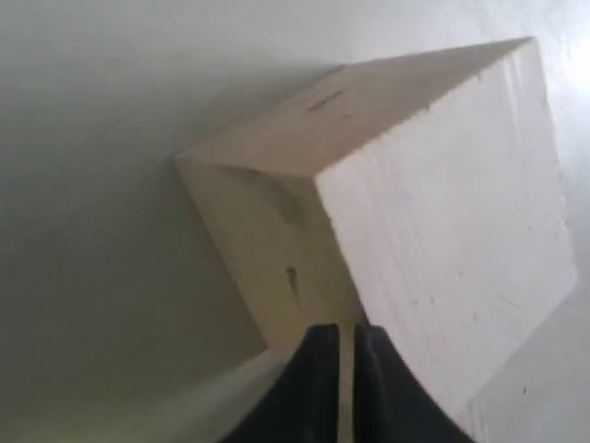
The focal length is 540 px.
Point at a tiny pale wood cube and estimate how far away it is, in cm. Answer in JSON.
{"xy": [390, 198], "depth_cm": 11.8}
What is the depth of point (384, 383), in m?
0.090
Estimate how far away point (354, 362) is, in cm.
11.3
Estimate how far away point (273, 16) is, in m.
0.182
